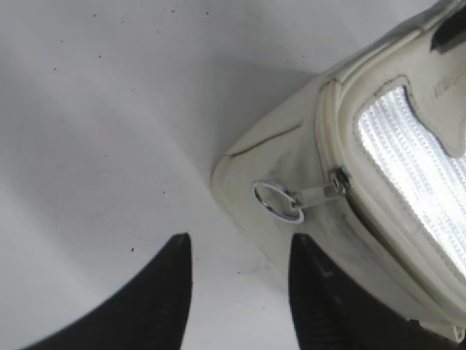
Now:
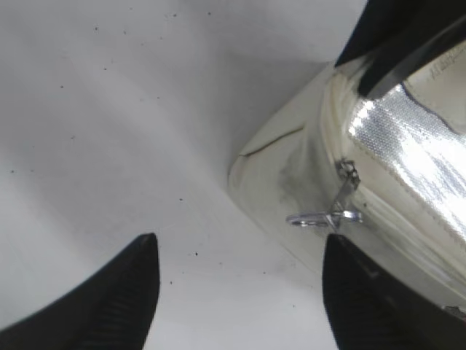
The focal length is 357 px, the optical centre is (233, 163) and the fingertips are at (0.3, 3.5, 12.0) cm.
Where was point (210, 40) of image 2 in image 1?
[206, 39]
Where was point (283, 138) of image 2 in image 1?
[270, 140]
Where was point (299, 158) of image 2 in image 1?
[288, 160]
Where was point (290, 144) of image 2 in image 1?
[280, 146]
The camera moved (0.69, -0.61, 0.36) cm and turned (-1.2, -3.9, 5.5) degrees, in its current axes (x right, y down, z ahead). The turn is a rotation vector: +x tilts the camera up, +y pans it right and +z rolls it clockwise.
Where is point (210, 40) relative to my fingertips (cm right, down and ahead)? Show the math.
In image 1: (206, 39)
Lens distortion: small
Without the rotation = (206, 39) rotated by (1.2, 3.9, -5.5) degrees = (218, 33)
Disparity in x = 218 − 210 = 8 px, too small to triangulate
Depth by eye ≈ 29.7 cm
Right of the camera ≈ -1.8 cm
Down from the camera ≈ -10.1 cm
From the fingertips = (right, down, depth) − fingertips = (-1.8, -10.1, 29.7) − (0.3, 3.5, 12.0) = (-2.1, -13.6, 17.7) cm
Between the fingers? no
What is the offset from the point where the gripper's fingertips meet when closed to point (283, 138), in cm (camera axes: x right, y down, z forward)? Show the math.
In image 1: (270, 140)
Lens distortion: small
Without the rotation = (270, 140) rotated by (1.2, 3.9, -5.5) degrees = (292, 128)
Disparity in y = 128 − 138 = -10 px
Pixels from centre = 128 − 163 = -35 px
Depth = (focal length × move down − pixels from centre × move ahead) / disparity = (357 × (-0.61) − (-35) × 0.36) / (-10) = (-217.77 − (-12.6)) / (-10) = -205.17 / (-10) = 20.5 cm
Right of the camera = (x − centre x) × depth / focal length = (283 − 233) × 20.5 / 357 = 2.9 cm
Down from the camera = (y − centre y) × depth / focal length = (138 − 163) × 20.5 / 357 = -1.4 cm
From the fingertips = (right, down, depth) − fingertips = (2.9, -1.4, 20.5) − (0.3, 3.5, 12.0) = (2.6, -4.9, 8.5) cm
Between the fingers? no
